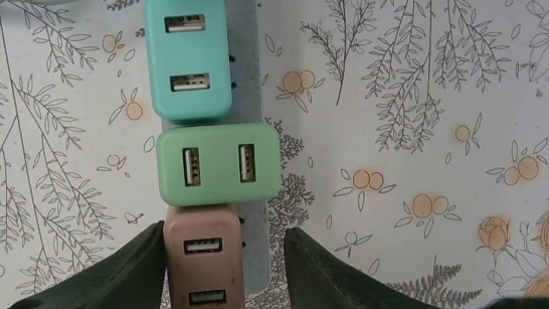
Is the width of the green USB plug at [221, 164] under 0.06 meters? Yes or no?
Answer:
yes
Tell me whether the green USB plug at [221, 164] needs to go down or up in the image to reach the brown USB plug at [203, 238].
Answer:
down
